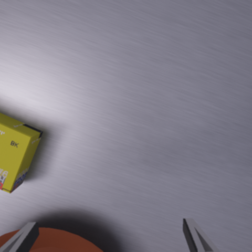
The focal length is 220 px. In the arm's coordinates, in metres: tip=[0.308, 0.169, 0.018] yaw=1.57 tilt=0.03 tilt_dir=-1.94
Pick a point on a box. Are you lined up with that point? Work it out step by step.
Box: at (0, 147)
Going straight down, the gripper lands at: (119, 181)
Error right in the picture ≈ -0.092 m
Error up in the picture ≈ 0.040 m
Picture right, in the arm's axes = (cos(yaw), sin(yaw)) = (cos(1.57), sin(1.57)) = (0.001, 1.000)
Picture up, in the arm's axes = (-sin(yaw), cos(yaw)) = (-1.000, 0.001)
Move = error right · picture right + error up · picture up = -0.092 · (0.001, 1.000) + 0.040 · (-1.000, 0.001) = (-0.040, -0.092) m
New position = tip + move = (0.308, 0.169) + (-0.040, -0.092) = (0.268, 0.077) m
Distance to move = √((-0.040)² + (-0.092)²) = 0.100 m
Lined up (within 0.02 m)? 0.100 ≥ 0.02, so no
